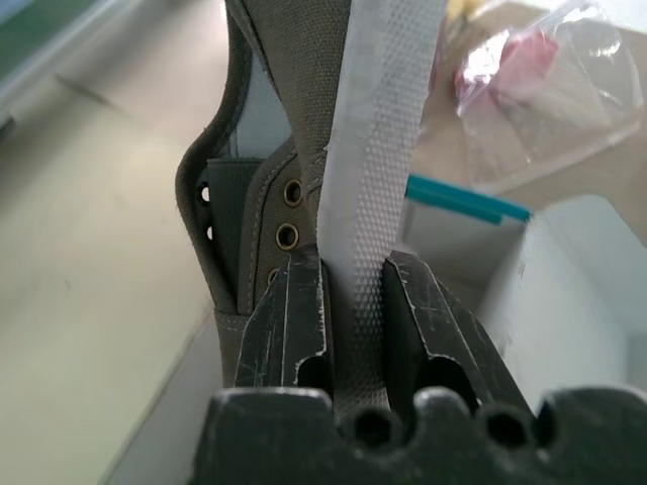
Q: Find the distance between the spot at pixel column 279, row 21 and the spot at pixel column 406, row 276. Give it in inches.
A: 3.1 in.
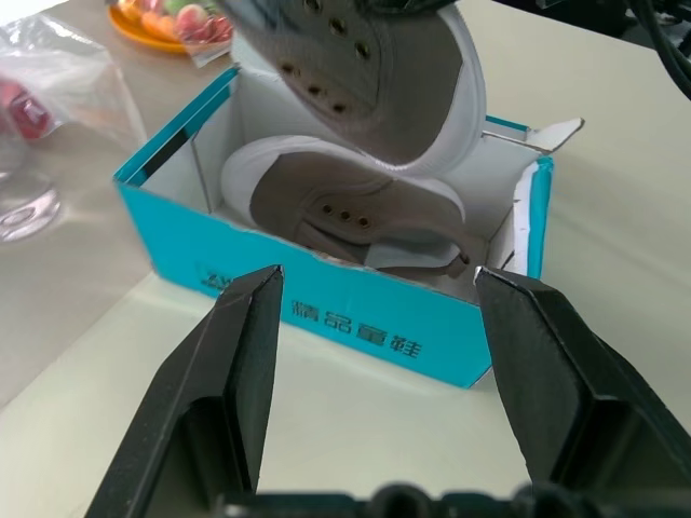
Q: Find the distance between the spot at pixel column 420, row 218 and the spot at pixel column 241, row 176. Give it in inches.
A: 4.4 in.
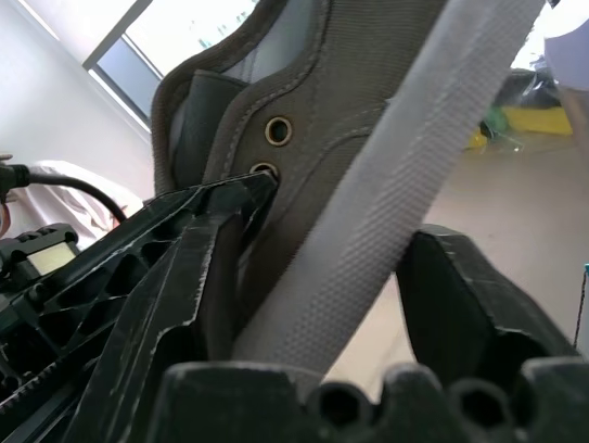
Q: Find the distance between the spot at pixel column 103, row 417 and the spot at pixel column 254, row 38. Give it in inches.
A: 4.3 in.
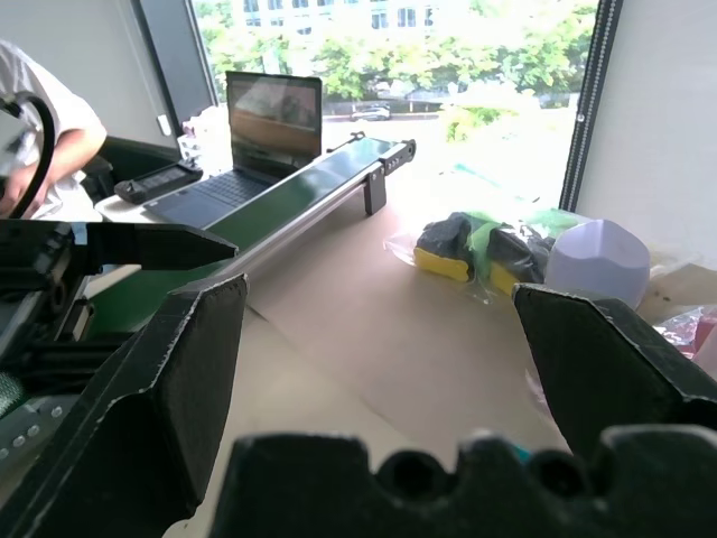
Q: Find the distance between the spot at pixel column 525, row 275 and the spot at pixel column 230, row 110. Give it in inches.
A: 33.9 in.
